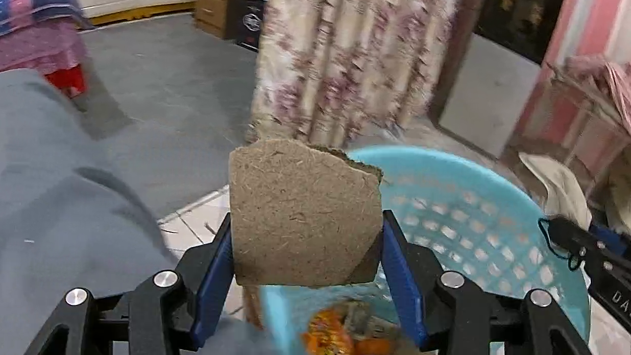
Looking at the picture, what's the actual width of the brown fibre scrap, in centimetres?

5.3cm.

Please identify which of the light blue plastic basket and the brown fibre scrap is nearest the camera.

The brown fibre scrap.

